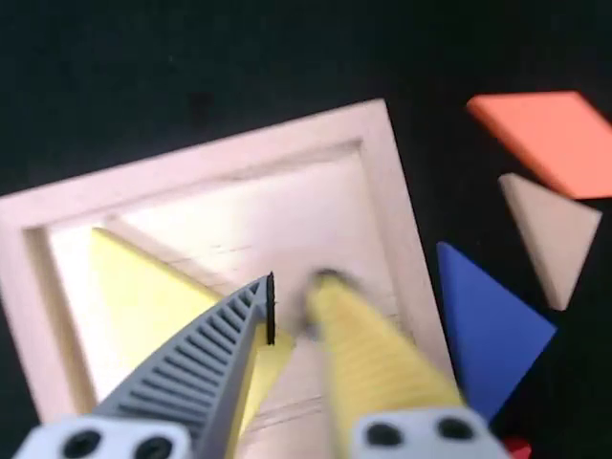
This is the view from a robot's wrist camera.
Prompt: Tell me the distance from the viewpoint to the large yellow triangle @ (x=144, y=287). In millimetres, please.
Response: 131

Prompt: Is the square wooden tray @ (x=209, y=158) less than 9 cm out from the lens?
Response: no

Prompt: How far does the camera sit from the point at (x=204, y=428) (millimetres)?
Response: 74

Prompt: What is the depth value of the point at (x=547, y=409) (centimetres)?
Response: 15.1

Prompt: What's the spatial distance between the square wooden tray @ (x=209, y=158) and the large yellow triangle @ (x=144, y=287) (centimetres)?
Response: 4.3

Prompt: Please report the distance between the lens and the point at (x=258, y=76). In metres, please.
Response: 0.140

